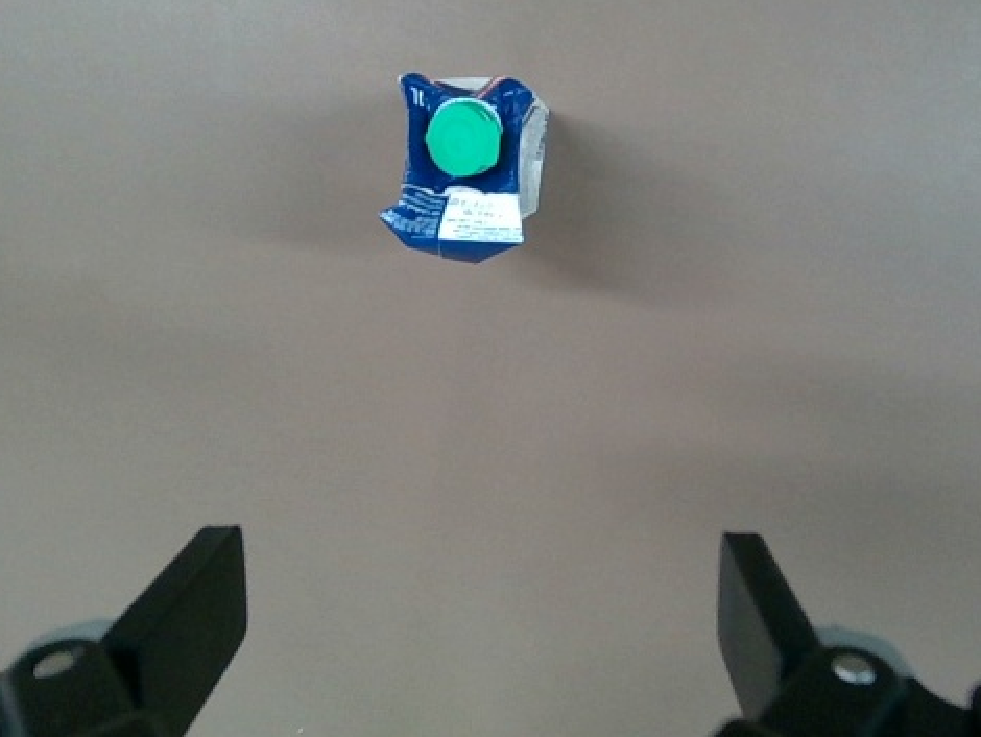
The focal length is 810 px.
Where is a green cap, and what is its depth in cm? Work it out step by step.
Location: (466, 124)
Edge pixels: (464, 99), (464, 176)
Size in pixels = 176 - 99 = 77 px
Physical size ~ 3.2 cm
Distance = focal length * physical size / size in pixels = 810 * 3.2 / 77 = 33.7 cm
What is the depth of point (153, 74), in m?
0.535
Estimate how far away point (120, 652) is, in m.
0.114
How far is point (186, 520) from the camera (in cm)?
58.3
